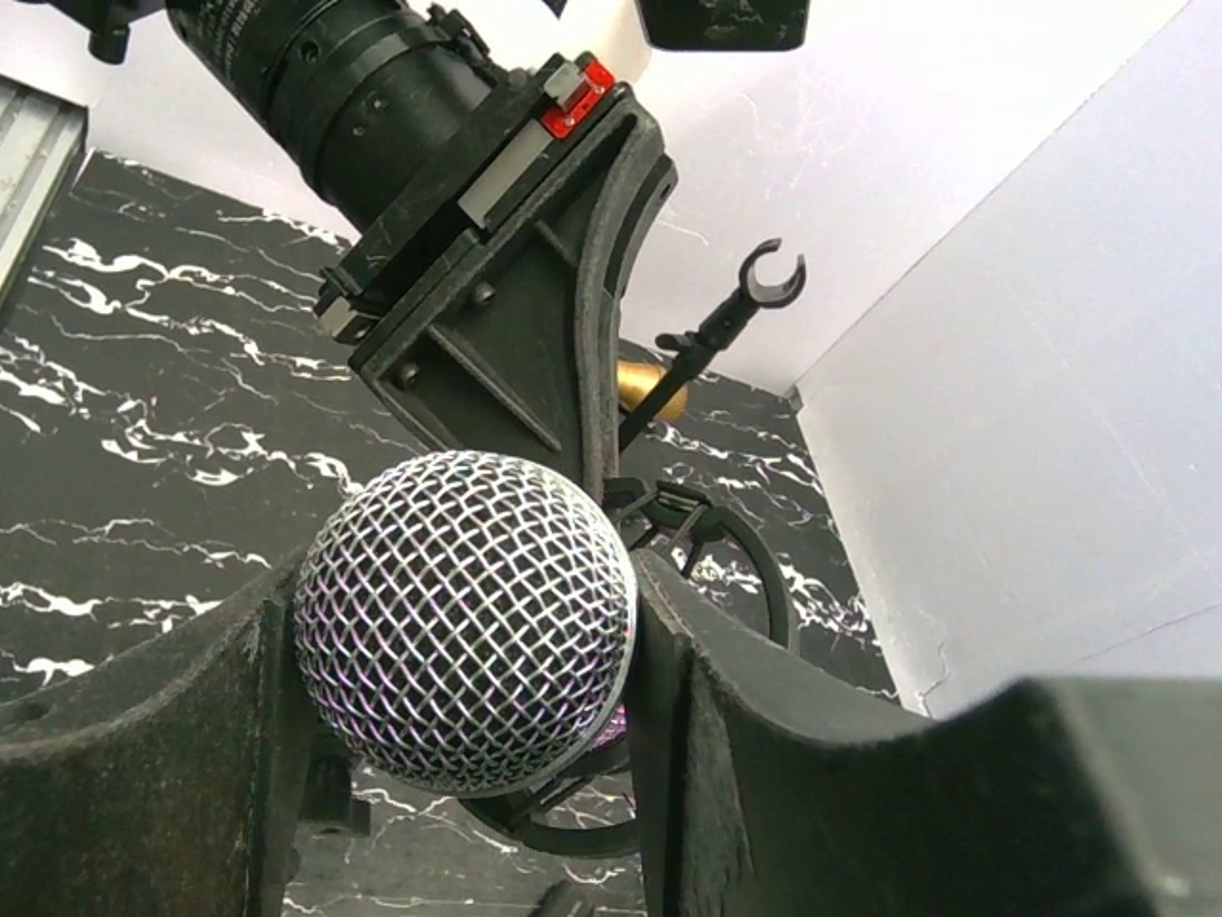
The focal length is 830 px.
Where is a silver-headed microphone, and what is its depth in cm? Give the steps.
Pixel: (466, 593)
Opposite edges: (439, 791), (488, 452)
Span in pixels = sqrt((488 - 439)**2 + (791 - 452)**2) = 343 px
True span ~ 4.7 cm
Depth = focal length * true span / span in pixels = 830 * 4.7 / 343 = 11.4 cm
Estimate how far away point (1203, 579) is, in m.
0.55
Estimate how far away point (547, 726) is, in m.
0.11
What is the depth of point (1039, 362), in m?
0.68
